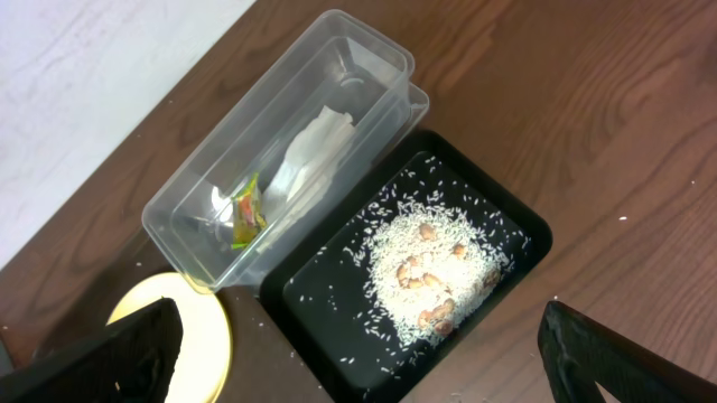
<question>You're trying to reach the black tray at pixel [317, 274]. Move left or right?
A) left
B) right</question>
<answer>A</answer>
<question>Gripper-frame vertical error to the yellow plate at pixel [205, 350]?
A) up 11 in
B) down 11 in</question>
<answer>B</answer>
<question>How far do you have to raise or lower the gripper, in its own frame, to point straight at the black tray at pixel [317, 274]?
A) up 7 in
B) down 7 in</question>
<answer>B</answer>
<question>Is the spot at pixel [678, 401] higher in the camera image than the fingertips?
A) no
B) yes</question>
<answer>A</answer>
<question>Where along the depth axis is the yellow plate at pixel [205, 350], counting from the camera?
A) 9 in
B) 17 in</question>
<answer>B</answer>
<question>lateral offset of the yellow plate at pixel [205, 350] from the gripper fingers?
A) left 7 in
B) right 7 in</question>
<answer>A</answer>
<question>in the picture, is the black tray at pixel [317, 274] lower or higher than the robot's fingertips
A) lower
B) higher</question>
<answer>B</answer>
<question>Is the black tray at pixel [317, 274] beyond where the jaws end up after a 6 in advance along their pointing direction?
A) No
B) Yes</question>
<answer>B</answer>
